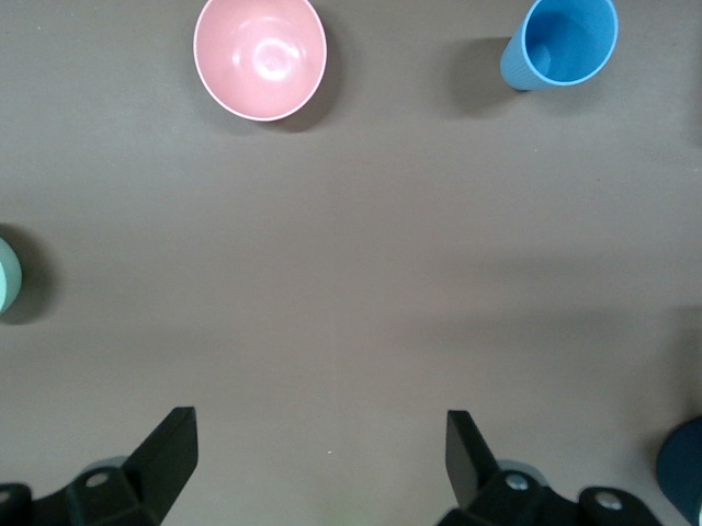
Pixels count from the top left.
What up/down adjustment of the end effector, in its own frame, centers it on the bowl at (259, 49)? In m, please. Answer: Move 0.259 meters up.
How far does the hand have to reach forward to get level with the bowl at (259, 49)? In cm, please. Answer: About 33.2 centimeters, forward only.
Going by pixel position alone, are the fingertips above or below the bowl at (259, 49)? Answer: The fingertips appear below the bowl at (259, 49) in the photo.
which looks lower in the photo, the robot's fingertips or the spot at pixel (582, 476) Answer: The spot at pixel (582, 476) is lower in the photo.
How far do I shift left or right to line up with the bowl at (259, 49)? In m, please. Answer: About 0.090 meters left.
